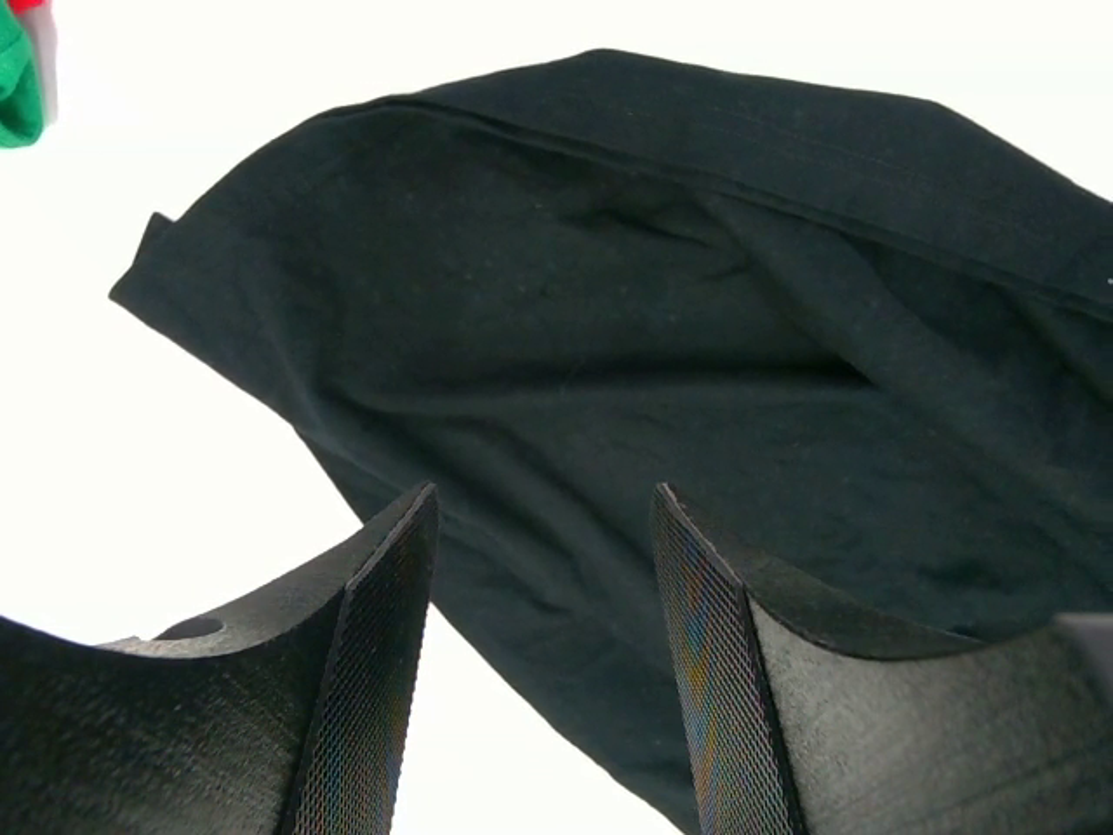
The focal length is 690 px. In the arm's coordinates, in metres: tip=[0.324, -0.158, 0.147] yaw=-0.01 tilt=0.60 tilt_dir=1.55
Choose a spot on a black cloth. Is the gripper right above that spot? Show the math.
Black cloth: pixel (559, 287)
Where the gripper would land: (542, 379)
Error right in the picture ~ 0.007 m
Error up in the picture ~ 0.037 m
Picture right, in the arm's axes = (cos(yaw), sin(yaw)) = (cos(-0.01), sin(-0.01)) = (1.000, -0.010)
Picture up, in the arm's axes = (-sin(yaw), cos(yaw)) = (0.010, 1.000)
Move = error right * picture right + error up * picture up = 0.007 * (1.000, -0.010) + 0.037 * (0.010, 1.000) = (0.007, 0.037) m
Target = tip + move = (0.324, -0.158) + (0.007, 0.037) = (0.331, -0.121) m
Length of the move = sqrt(0.007**2 + 0.037**2) = 0.038 m
Lined up (within 0.02 m)? 0.038 >= 0.02, so no
